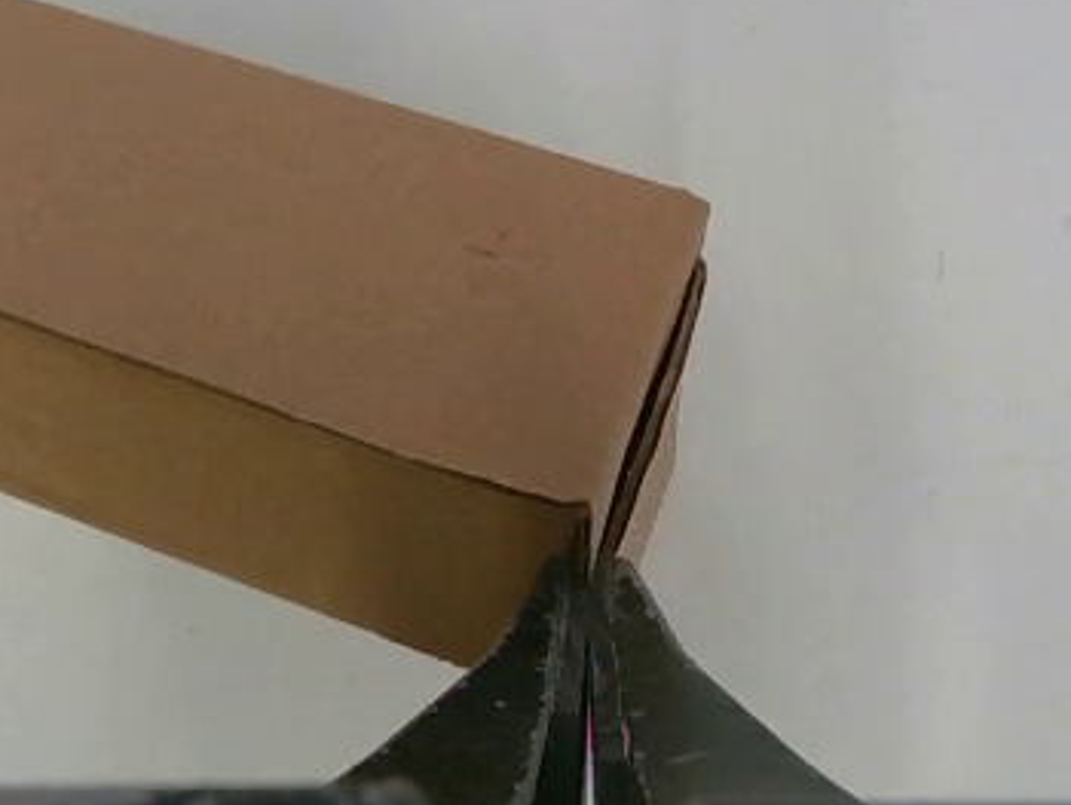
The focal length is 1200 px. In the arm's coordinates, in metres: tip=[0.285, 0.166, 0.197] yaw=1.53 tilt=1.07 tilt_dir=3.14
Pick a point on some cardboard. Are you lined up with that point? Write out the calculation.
Cardboard: at (335, 347)
Where the gripper would land if lowered vertically: (648, 636)
Error right in the image ≈ -0.030 m
Error up in the image ≈ 0.030 m
Image right, in the arm's axes = (cos(yaw), sin(yaw)) = (cos(1.53), sin(1.53)) = (0.041, 0.999)
Image up, in the arm's axes = (-sin(yaw), cos(yaw)) = (-0.999, 0.041)
Move = error right · image right + error up · image up = -0.030 · (0.041, 0.999) + 0.030 · (-0.999, 0.041) = (-0.031, -0.029) m
Target = tip + move = (0.285, 0.166) + (-0.031, -0.029) = (0.254, 0.137) m
Distance to move = √((-0.031)² + (-0.029)²) = 0.042 m
Lined up (within 0.02 m)? 0.042 ≥ 0.02, so no
